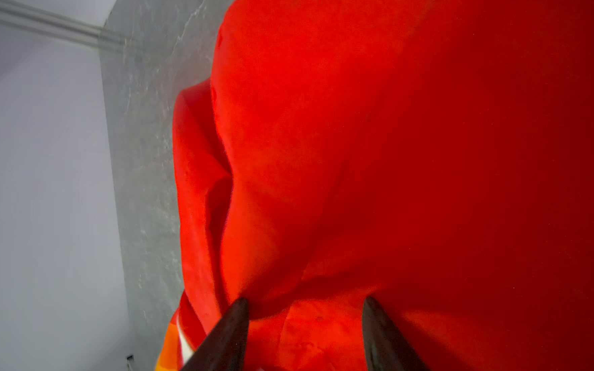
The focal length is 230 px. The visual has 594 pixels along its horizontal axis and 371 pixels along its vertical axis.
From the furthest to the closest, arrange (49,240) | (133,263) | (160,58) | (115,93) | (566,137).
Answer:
1. (49,240)
2. (133,263)
3. (115,93)
4. (160,58)
5. (566,137)

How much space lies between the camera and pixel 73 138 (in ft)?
1.624

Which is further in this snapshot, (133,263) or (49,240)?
(49,240)

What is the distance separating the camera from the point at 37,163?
1.519 feet

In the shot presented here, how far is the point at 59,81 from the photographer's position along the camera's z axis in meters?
0.473

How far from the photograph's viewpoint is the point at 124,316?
584 mm

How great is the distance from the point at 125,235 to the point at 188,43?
42.4cm

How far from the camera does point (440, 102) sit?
6.7 cm

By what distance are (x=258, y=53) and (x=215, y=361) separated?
3.70 inches

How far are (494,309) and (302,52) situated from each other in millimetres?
97

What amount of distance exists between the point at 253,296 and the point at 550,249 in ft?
0.321

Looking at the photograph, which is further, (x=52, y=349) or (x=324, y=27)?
(x=52, y=349)

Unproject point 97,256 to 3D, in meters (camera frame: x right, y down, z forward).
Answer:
(-0.457, 0.153, 0.535)

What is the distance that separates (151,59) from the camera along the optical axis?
26.1 centimetres

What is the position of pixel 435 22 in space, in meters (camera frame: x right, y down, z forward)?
(0.039, -0.043, 0.062)

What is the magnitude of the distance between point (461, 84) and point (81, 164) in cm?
68.0

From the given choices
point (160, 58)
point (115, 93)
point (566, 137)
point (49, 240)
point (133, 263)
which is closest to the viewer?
point (566, 137)

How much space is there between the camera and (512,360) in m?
0.067

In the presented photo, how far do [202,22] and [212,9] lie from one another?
0.057 ft

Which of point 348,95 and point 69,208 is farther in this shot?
point 69,208

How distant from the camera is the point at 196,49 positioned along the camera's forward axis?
0.606ft

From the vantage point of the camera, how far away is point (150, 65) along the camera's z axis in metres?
0.265

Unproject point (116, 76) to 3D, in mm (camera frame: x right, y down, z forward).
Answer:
(-299, -169, 383)
